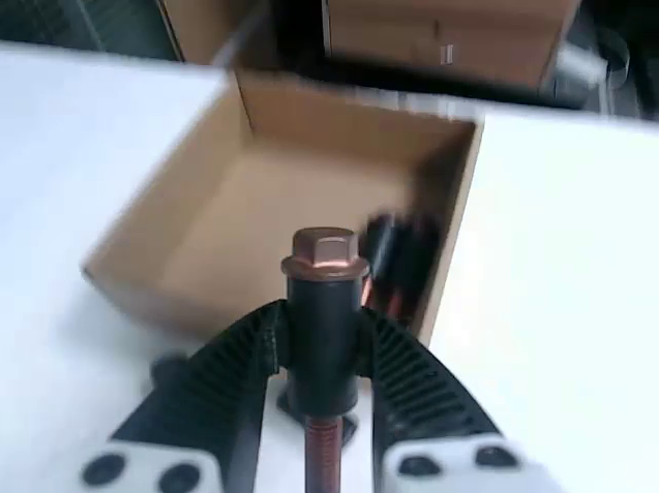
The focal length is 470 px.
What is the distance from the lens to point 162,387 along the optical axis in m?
0.095

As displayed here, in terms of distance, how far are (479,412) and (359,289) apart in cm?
4.6

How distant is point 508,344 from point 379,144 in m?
0.148

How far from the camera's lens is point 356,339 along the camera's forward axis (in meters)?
0.127

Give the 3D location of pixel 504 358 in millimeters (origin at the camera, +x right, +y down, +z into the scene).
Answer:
(84, 54, 223)

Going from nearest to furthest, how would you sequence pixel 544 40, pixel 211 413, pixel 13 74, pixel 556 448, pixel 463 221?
pixel 211 413
pixel 556 448
pixel 463 221
pixel 13 74
pixel 544 40

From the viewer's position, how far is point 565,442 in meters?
0.200

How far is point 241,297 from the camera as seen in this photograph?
26.2 centimetres

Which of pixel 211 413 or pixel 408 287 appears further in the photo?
pixel 408 287

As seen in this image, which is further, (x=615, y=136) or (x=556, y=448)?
(x=615, y=136)

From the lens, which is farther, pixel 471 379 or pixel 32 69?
pixel 32 69

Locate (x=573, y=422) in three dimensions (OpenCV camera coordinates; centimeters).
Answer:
(10.8, 7.8, 20.4)

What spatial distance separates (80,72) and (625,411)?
1.579ft

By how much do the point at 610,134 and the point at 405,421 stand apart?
0.317 m

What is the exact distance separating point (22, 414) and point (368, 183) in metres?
0.229

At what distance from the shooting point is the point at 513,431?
0.203 meters

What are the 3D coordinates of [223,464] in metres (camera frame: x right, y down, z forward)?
(-0.017, 0.036, 0.078)

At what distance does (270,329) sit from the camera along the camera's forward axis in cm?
11.8

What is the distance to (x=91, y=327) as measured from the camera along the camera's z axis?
25.1 cm

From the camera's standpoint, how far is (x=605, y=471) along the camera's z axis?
0.192 metres

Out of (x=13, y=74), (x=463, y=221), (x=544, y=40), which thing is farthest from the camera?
(x=544, y=40)

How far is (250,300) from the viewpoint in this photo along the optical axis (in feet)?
0.852

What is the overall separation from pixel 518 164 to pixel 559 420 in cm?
16.7
